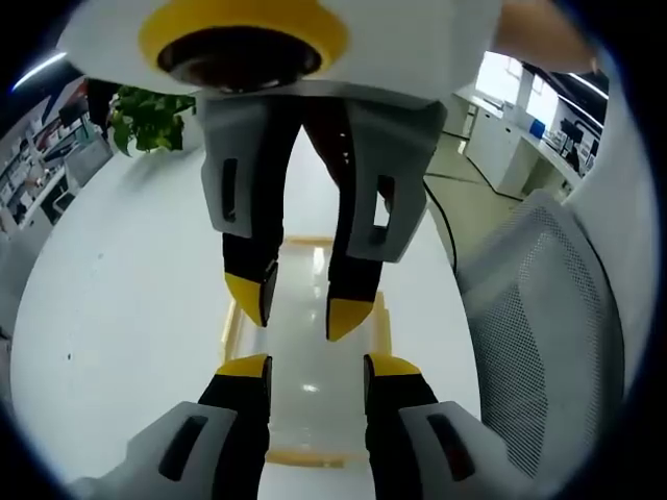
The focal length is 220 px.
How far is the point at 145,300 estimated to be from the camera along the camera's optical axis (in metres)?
0.22

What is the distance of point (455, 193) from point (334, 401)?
2.04m

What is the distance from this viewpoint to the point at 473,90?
181.1cm

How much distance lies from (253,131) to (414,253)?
0.27m

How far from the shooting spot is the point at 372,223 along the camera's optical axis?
3.12 inches

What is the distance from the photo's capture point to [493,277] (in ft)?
0.73

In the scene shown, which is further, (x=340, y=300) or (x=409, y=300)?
(x=409, y=300)

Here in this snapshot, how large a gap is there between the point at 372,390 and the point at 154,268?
329 millimetres

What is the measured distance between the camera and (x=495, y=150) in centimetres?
162.9

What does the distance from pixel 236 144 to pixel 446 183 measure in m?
2.16

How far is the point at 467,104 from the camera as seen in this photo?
2.16 m

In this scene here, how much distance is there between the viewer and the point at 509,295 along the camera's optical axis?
20.4 centimetres

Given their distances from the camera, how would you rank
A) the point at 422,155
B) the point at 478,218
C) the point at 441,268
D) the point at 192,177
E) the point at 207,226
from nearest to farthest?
the point at 422,155
the point at 441,268
the point at 207,226
the point at 192,177
the point at 478,218

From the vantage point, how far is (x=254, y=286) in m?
0.10

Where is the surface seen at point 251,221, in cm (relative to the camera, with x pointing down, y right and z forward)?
(-1.3, -3.1, 8.5)

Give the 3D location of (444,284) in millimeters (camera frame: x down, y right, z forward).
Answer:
(41, 149, 254)

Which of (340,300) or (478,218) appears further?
(478,218)

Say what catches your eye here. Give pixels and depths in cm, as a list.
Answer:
- container (309,359): 19.8 cm
